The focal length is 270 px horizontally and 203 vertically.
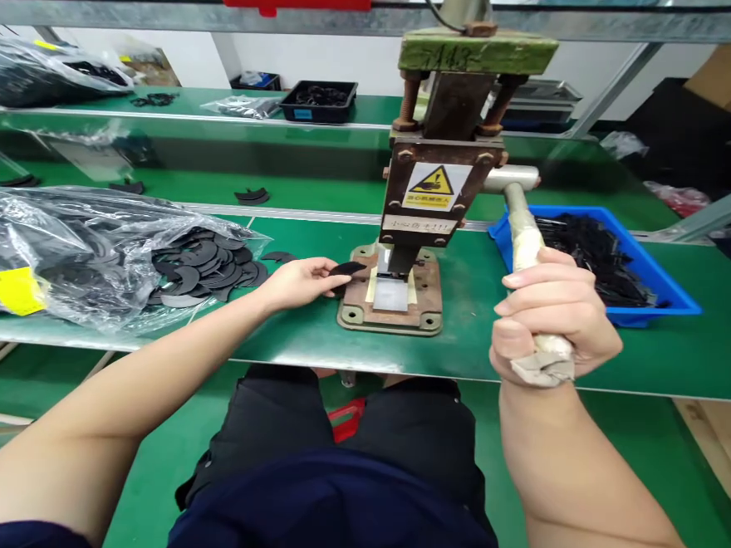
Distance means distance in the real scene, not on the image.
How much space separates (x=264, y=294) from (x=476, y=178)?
11.05 inches

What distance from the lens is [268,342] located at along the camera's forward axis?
0.40m

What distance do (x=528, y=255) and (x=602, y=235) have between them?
0.47 meters

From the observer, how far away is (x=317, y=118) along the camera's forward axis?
102.2 centimetres

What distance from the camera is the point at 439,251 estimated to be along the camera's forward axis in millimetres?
566

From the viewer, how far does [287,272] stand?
0.36 metres

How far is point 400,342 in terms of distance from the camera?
415 millimetres

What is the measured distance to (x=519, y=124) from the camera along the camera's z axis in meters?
0.98

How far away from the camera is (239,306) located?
314 millimetres

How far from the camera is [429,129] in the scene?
19.2 centimetres

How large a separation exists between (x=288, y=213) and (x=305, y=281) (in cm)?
29.7

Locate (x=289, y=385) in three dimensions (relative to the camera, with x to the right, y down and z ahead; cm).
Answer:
(-16.0, 31.0, 54.1)

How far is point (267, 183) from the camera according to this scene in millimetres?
2901

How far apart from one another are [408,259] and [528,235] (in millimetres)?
144

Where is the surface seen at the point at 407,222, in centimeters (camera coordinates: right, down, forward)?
(4.2, -7.1, 27.7)

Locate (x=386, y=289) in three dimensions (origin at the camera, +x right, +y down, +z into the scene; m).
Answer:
(0.032, 0.033, 0.415)
